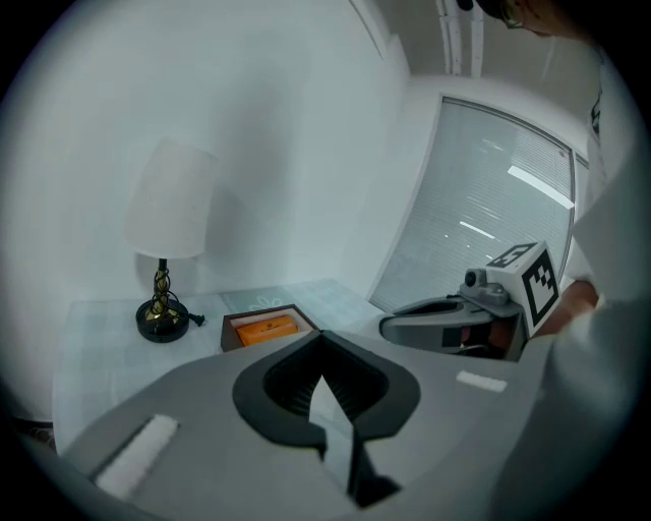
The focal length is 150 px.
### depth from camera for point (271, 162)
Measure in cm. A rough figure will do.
The camera is 41 centimeters from point (271, 162).

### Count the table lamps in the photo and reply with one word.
One

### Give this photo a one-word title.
Tabletop

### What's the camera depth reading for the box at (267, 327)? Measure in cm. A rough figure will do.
The depth is 31 centimeters.

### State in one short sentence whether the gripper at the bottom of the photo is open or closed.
The gripper looks closed, with its jaws meeting at the tip.

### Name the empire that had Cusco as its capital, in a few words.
The Inca Empire

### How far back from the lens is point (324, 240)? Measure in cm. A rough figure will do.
Depth: 81 centimeters.

